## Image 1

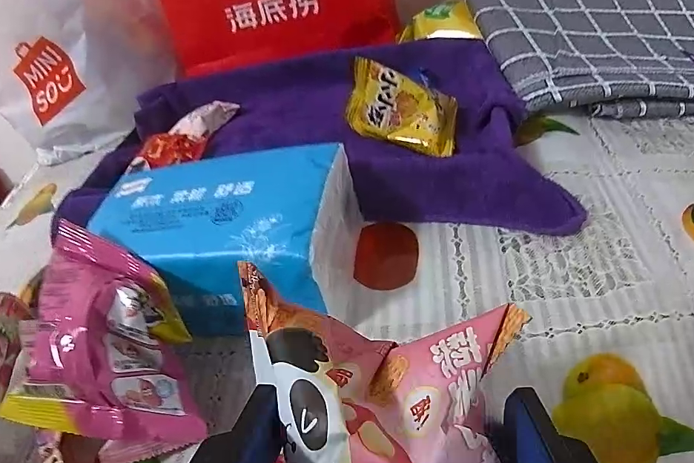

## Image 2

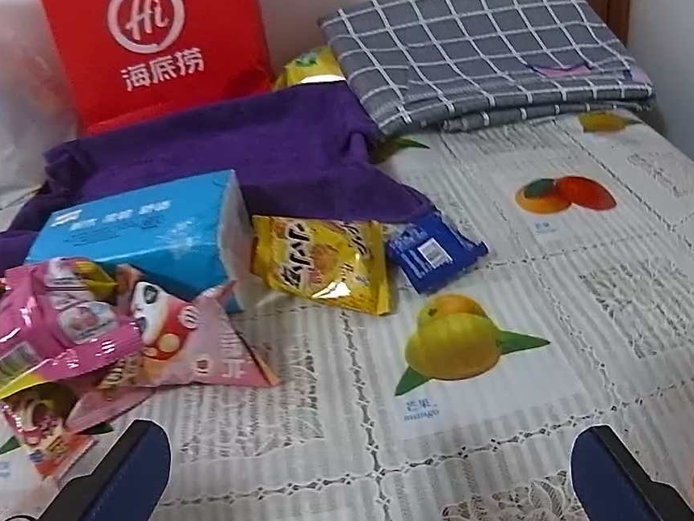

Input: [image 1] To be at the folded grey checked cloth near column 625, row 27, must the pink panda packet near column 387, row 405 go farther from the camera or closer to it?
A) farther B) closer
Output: A) farther
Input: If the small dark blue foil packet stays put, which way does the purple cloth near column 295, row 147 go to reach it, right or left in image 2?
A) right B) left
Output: A) right
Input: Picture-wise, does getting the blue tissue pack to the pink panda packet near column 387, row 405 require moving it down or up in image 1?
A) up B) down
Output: B) down
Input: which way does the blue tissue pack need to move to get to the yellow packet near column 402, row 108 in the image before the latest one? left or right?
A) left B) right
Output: B) right
